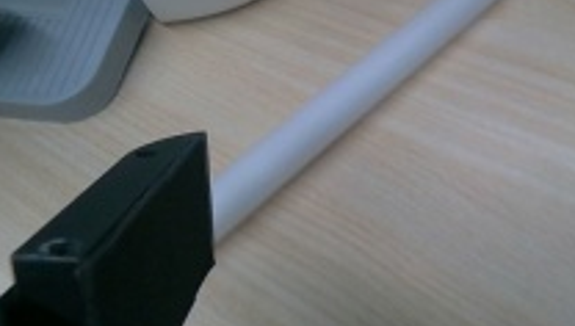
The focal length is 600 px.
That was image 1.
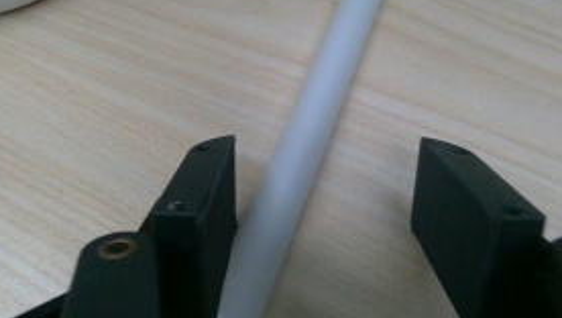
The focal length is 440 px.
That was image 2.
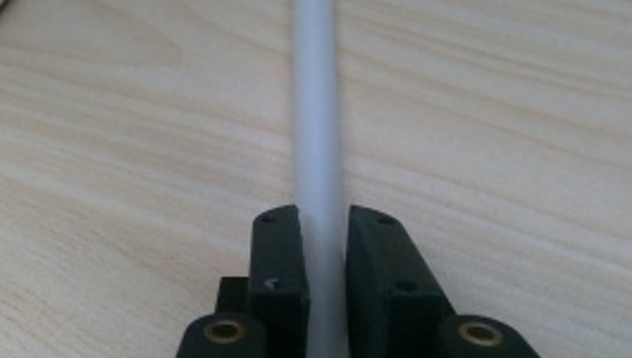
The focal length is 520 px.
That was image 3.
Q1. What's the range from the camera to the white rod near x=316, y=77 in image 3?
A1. 139 mm

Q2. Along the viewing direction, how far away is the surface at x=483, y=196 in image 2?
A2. 70 mm

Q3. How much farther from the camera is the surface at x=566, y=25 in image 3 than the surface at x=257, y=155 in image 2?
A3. 34 mm

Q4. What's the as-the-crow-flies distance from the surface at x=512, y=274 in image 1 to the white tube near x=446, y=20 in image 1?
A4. 69 mm

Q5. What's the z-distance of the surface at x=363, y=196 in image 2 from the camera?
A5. 115 mm

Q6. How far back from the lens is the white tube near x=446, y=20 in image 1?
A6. 156 mm

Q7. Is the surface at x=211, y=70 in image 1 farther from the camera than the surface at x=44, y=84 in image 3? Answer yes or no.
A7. Yes

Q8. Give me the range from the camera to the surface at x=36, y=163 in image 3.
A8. 129 mm

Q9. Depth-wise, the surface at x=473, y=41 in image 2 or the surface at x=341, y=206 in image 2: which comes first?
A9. The surface at x=341, y=206 in image 2

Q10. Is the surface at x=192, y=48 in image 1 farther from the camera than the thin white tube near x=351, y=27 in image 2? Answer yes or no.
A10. Yes

